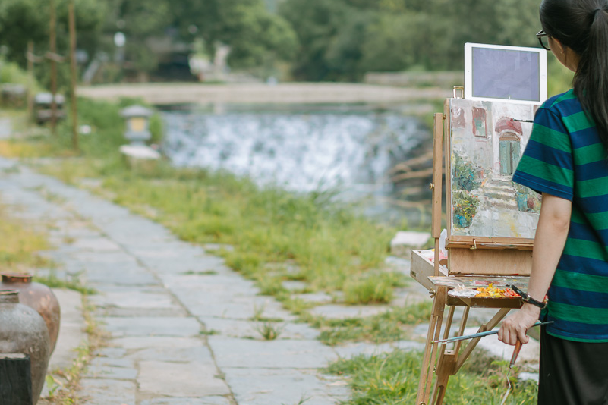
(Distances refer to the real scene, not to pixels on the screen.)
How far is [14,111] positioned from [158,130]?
547 cm

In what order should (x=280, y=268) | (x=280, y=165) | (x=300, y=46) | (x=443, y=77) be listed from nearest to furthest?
(x=280, y=268) → (x=280, y=165) → (x=443, y=77) → (x=300, y=46)

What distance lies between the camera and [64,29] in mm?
36986

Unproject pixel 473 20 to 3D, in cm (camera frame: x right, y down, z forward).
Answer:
(729, -784, 4422)

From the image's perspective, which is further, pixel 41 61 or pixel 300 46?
pixel 300 46

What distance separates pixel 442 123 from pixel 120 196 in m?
10.6

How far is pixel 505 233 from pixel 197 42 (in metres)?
63.7

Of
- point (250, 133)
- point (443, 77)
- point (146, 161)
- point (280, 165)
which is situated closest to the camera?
point (146, 161)

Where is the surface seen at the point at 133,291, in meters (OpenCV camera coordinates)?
(-1.31, 0.69, 7.94)

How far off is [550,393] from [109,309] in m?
4.68

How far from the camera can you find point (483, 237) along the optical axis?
3.43 m

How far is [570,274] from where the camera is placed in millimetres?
3002

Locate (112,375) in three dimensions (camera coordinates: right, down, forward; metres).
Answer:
(-1.03, 0.93, 5.57)

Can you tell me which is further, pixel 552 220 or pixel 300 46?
pixel 300 46

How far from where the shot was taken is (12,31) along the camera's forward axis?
3389 centimetres

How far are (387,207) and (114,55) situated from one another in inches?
1569

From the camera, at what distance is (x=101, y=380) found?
5440mm

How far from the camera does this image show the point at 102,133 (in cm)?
2403

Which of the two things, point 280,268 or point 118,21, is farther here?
point 118,21

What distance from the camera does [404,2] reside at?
213 ft

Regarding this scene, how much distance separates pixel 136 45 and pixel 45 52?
74.4 ft

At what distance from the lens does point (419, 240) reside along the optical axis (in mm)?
9053

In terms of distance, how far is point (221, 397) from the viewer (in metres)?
5.26
